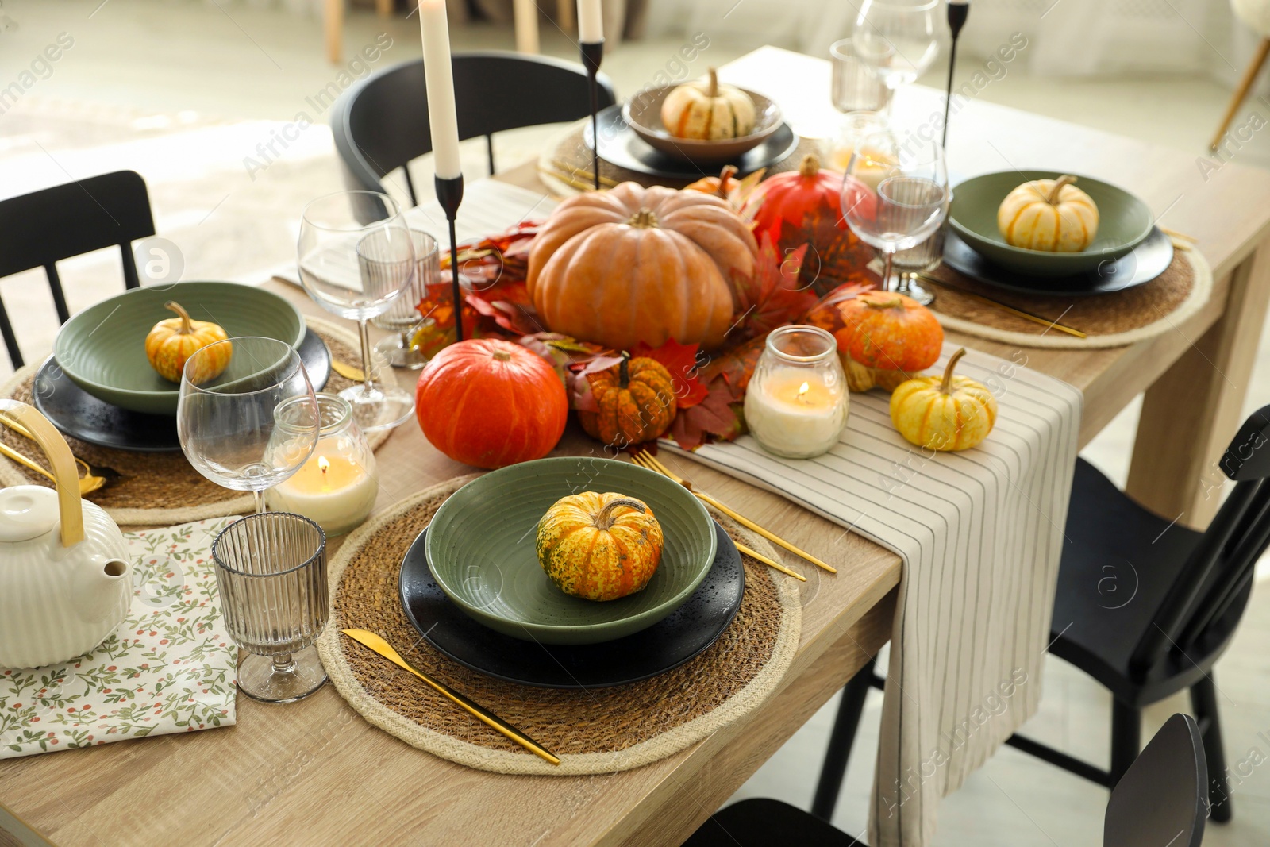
If you measured the stemmed wine glass near (359, 282) with a tape, what would you get along its longest side? No need to be exact. Answer in a sentence.
At full length, the stemmed wine glass near (359, 282) measures close to 0.2 m.

closer one? the stemmed wine glass near (359, 282) / the black plate near (575, 658)
Answer in a sentence.
Looking at the stemmed wine glass near (359, 282) and the black plate near (575, 658), the camera sits closer to the black plate.

Any idea how wide the stemmed wine glass near (359, 282) is? No need to be exact. Tell me briefly.
The stemmed wine glass near (359, 282) measures 0.1 m across.

How far does the red-orange pumpkin near (640, 267) extend at its longest? No need to be exact. Answer in a sentence.
Taking its longest dimension, the red-orange pumpkin near (640, 267) measures about 0.2 m.

how long is the woven rattan placemat near (543, 709)
No need to be exact. Answer in a sentence.
In real life, the woven rattan placemat near (543, 709) is about 0.3 m long.

